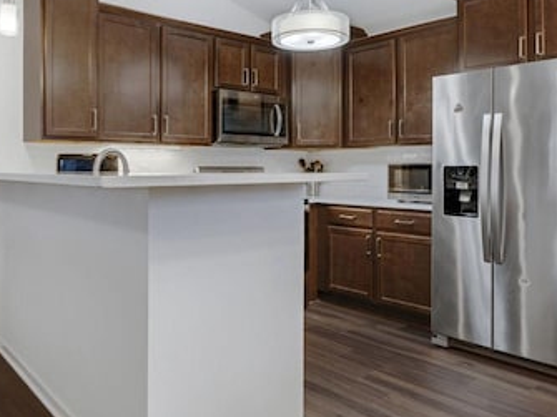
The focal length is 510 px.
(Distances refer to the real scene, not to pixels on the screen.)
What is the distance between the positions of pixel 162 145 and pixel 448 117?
2.09 m

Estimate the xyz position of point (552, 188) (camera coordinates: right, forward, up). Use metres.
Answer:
(1.49, 2.90, 0.12)

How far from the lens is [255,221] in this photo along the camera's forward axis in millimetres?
1999

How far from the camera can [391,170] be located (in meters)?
4.42

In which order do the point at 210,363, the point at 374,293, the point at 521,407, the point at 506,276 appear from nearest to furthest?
the point at 210,363
the point at 521,407
the point at 506,276
the point at 374,293

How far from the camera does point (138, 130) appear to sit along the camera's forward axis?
144 inches

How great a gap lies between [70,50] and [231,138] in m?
1.43

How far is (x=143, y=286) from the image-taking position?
1674mm

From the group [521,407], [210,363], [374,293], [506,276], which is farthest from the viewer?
[374,293]

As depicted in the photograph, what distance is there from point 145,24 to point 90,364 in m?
2.58

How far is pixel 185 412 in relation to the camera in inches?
71.1

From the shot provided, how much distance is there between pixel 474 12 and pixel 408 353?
89.5 inches

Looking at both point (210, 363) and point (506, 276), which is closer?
point (210, 363)

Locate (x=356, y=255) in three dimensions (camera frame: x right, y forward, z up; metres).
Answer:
(0.61, 4.15, -0.36)

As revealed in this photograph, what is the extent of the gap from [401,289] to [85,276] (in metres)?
2.52

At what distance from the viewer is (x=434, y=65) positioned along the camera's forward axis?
12.9 ft

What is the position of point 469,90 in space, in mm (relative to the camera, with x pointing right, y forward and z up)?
(1172, 3179, 739)

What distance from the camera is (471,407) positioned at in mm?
2609

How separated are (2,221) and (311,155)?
9.84 feet

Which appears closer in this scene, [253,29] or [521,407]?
[521,407]

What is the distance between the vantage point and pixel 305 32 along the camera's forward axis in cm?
245

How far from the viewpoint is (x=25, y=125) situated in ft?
10.8

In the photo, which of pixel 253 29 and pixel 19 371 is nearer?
pixel 19 371
